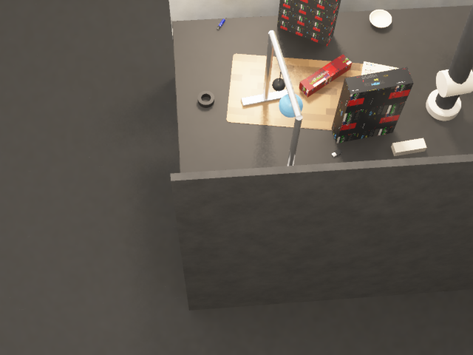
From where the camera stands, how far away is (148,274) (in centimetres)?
277.2

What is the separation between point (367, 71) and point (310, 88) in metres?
0.219

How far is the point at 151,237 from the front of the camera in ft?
9.315

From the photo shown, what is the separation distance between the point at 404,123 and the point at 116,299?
48.93 inches

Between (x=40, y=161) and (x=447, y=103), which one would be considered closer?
(x=447, y=103)

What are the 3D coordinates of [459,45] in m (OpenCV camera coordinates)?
(0.653, -0.387, 2.118)

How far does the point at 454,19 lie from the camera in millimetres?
2563

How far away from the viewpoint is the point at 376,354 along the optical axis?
2650 mm

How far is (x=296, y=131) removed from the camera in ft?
6.593

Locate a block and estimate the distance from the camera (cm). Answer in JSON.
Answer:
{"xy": [409, 146], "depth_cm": 230.0}

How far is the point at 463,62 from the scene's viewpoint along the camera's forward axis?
7.035 feet

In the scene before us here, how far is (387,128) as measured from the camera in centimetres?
231.1

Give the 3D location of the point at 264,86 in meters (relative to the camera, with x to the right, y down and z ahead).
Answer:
(0.089, -0.291, 2.324)

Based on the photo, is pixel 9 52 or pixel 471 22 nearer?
pixel 471 22

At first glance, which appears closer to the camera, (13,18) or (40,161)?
(40,161)

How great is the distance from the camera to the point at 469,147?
91.77 inches

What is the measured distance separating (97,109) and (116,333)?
3.208 feet

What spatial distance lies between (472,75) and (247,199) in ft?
2.864
